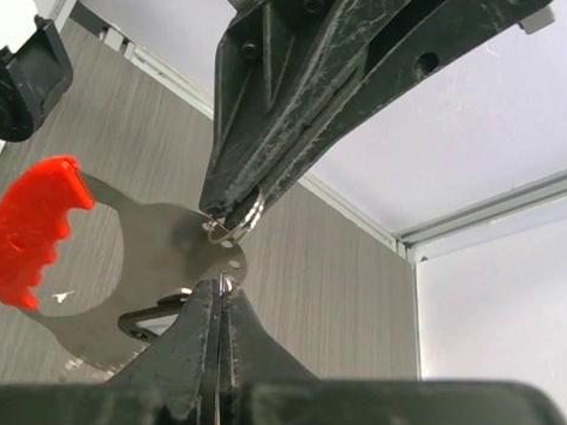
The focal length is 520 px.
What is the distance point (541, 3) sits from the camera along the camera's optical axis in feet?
0.544

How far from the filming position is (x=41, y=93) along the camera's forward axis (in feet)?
1.215

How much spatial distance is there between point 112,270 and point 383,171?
537 millimetres

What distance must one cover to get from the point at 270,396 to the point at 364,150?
85.1 cm

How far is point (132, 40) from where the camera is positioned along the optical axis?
700 millimetres

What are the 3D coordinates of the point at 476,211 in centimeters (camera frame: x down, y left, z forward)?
(0.0, -33.8, 95.8)

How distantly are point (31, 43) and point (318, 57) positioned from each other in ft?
0.952

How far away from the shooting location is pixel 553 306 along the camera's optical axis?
80.7 cm

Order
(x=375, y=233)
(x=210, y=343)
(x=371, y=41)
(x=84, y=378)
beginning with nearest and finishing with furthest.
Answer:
(x=210, y=343) → (x=371, y=41) → (x=84, y=378) → (x=375, y=233)

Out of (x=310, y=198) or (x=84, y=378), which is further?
(x=310, y=198)

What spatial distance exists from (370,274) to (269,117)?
72.6cm

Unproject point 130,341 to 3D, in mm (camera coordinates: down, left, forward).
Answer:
(49, 58, 190)

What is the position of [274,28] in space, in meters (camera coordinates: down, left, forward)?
(-0.064, 0.004, 0.184)

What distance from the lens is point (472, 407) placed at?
0.034m

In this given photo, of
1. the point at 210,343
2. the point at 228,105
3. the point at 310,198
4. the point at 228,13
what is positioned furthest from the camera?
the point at 310,198

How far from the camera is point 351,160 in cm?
89.3

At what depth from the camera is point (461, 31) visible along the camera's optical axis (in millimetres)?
170

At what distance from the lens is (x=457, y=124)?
2.650 feet

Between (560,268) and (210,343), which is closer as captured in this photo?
(210,343)

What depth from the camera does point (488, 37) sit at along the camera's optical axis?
0.563 feet

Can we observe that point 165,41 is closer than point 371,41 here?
No

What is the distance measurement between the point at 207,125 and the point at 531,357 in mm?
578

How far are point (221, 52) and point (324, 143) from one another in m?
0.058
